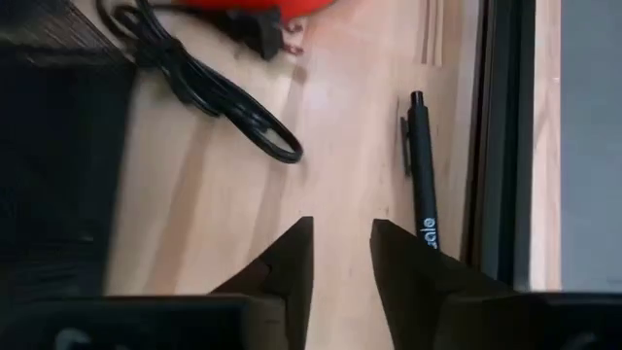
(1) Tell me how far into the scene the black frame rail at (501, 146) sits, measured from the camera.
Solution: 13.9 centimetres
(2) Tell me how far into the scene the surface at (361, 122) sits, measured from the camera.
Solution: 16.4 centimetres
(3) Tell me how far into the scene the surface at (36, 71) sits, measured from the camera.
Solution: 15.8 centimetres
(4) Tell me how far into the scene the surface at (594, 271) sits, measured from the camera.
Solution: 14.0 centimetres
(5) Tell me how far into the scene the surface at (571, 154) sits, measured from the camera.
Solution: 15.5 centimetres
